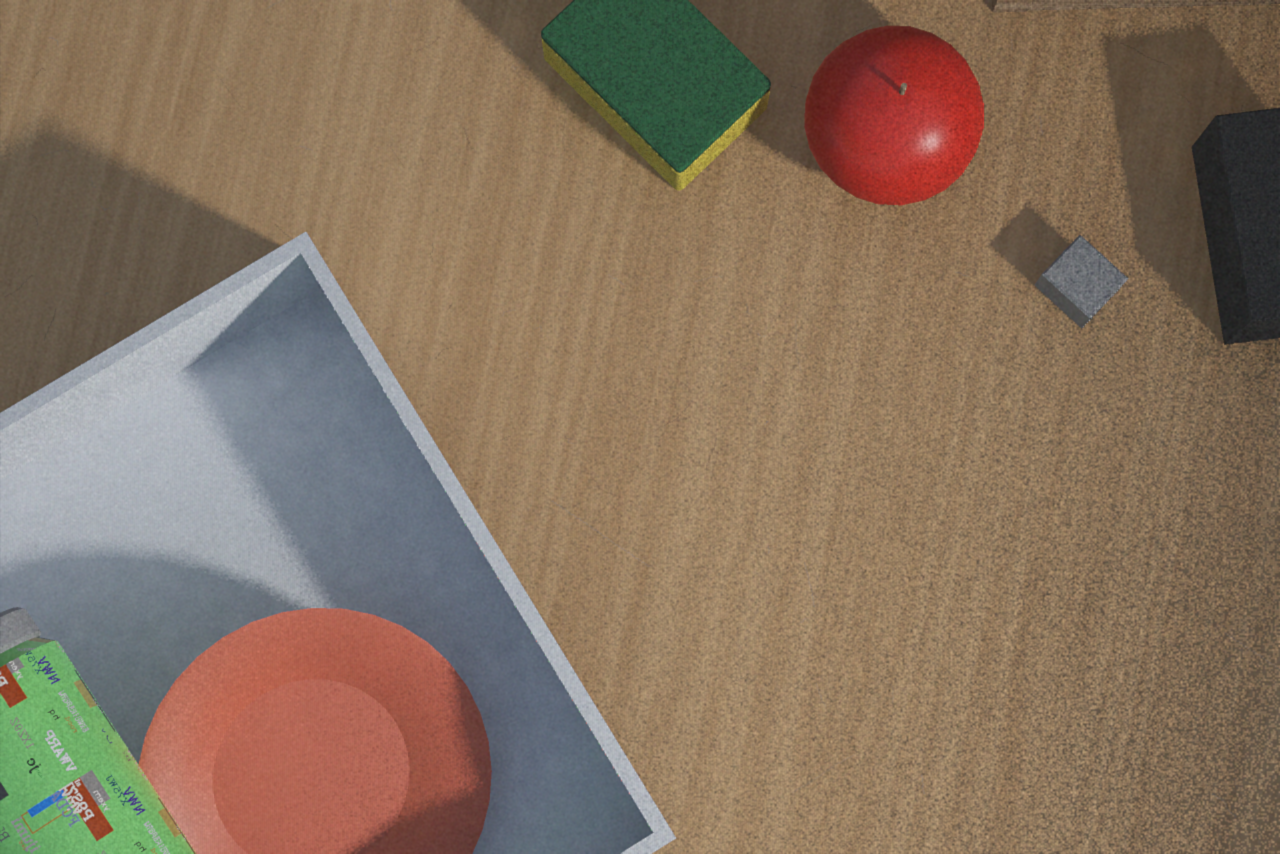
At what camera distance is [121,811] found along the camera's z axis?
103.0 cm

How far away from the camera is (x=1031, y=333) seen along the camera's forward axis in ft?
3.886

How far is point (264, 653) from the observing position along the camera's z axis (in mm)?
1107

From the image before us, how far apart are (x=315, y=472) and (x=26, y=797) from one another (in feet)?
0.724

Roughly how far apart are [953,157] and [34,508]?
1.431 ft

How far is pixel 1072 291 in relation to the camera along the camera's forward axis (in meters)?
1.162

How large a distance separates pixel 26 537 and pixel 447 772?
218 millimetres

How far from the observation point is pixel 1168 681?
1159mm

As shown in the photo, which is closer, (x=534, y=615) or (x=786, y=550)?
(x=534, y=615)

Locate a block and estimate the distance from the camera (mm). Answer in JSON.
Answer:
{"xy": [1081, 281], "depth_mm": 1163}

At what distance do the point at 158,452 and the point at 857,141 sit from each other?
1.118 ft

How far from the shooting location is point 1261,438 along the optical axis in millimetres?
1177

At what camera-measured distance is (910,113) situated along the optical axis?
112.6 cm

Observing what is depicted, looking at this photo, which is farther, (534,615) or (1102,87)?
(1102,87)

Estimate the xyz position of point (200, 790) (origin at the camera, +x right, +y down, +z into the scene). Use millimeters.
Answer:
(-187, 154, 1111)

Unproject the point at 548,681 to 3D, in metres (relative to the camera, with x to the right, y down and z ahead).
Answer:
(-0.040, 0.113, 1.157)

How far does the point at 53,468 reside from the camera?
1.173 m
